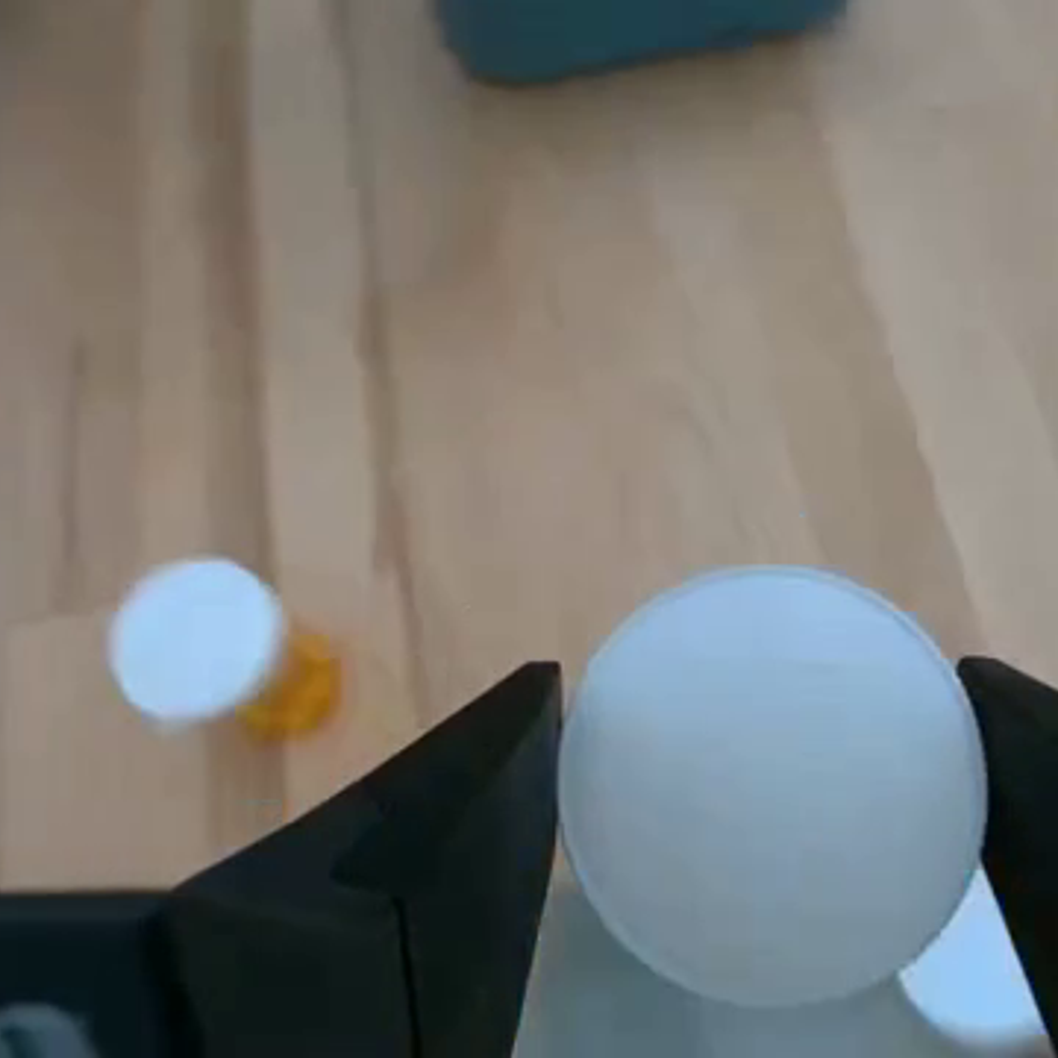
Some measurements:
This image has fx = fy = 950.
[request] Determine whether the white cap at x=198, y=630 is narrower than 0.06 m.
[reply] Yes
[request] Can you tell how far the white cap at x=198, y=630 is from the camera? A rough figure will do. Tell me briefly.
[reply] Measured from the camera, the white cap at x=198, y=630 is 26 cm away.
